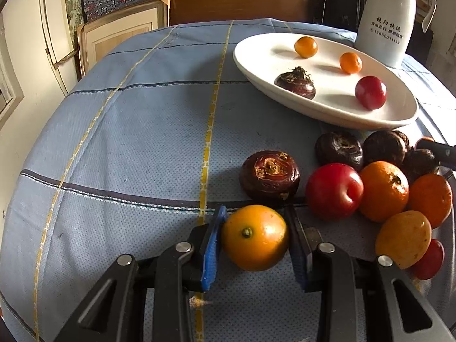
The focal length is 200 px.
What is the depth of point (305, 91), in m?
0.177
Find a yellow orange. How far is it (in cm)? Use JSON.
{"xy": [255, 237], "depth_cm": 8.9}
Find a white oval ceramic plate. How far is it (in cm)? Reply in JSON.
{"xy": [257, 56], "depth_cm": 25.9}
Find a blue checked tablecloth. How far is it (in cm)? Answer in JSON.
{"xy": [134, 129], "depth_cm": 17.7}
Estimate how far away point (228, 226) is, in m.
0.096
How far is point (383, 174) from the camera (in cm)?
11.4
